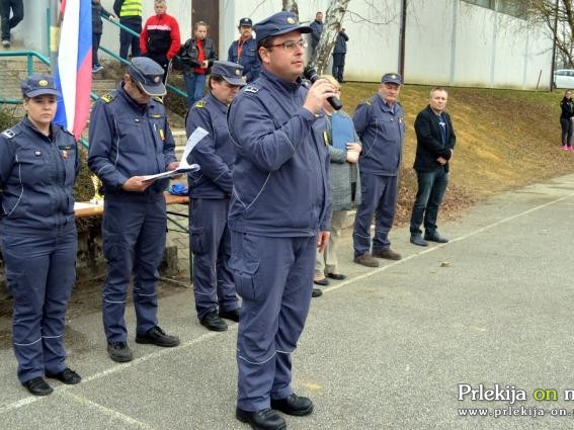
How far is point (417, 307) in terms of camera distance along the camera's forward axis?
5.59 m

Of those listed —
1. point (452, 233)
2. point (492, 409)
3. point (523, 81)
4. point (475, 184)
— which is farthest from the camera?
point (523, 81)

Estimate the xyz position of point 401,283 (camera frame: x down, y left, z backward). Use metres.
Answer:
(0.68, -1.13, -6.34)

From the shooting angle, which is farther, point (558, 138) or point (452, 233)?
point (558, 138)

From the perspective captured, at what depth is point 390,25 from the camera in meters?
21.1

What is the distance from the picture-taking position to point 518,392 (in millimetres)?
3926

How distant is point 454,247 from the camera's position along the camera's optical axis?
798 cm

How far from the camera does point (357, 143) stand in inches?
244

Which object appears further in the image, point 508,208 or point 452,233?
point 508,208

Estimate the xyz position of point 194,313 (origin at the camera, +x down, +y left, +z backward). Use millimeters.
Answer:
(821, 770, -5363)

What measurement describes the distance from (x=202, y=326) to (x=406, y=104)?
14.6 m

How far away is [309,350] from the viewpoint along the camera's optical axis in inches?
180

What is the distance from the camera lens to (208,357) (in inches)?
175

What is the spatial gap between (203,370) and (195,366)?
0.09m

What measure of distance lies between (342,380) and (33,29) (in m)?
9.87

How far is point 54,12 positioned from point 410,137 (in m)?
10.5

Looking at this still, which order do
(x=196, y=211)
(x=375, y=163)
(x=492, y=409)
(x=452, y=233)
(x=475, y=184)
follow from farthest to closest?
(x=475, y=184) → (x=452, y=233) → (x=375, y=163) → (x=196, y=211) → (x=492, y=409)

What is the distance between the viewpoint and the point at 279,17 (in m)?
3.09

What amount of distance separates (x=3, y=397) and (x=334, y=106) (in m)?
2.57

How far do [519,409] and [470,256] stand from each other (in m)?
3.92

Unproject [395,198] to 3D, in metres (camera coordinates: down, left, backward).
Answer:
(-0.18, -1.24, -7.34)

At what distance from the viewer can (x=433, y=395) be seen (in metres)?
3.90

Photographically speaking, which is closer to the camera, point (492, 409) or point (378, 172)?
point (492, 409)
